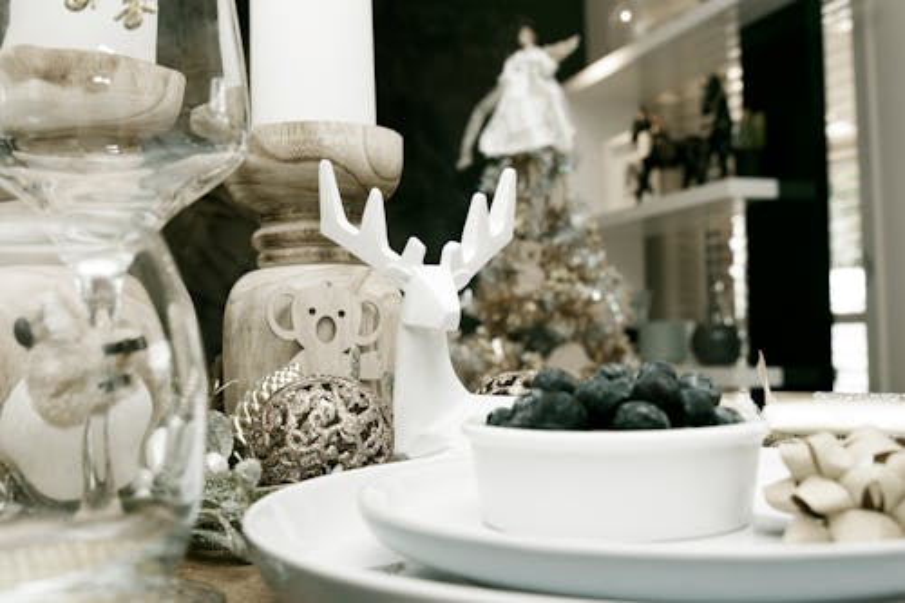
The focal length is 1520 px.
(1) Can you estimate how long the textured metallic ornament at column 312, row 426 is? Give it in millimetres. Just the number.
Solution: 72
(2) Estimate how far the wooden candle holder at column 306, row 263 lies from the textured metallic ornament at column 312, row 426 in the physical scene. Give it in millimetres. Just the number.
Solution: 162
(3) What does the bowl of dark berries at column 616, row 457 measure lengthwise? Give it in millimetres. Just the number.
Solution: 102
(4) Give an estimate of the distance between the deer antler at column 484, row 230 and the white ceramic deer figurine at column 426, row 306. Give it in millimetres. Just the number.
Solution: 72
(5) How far does the deer antler at column 484, row 230 extend at its longest? Give it in millimetres. Just the number.
Solution: 65
(6) Please tell me whether the wooden candle holder at column 306, row 263 or the bowl of dark berries at column 616, row 457 is farther from the camera.
Solution: wooden candle holder
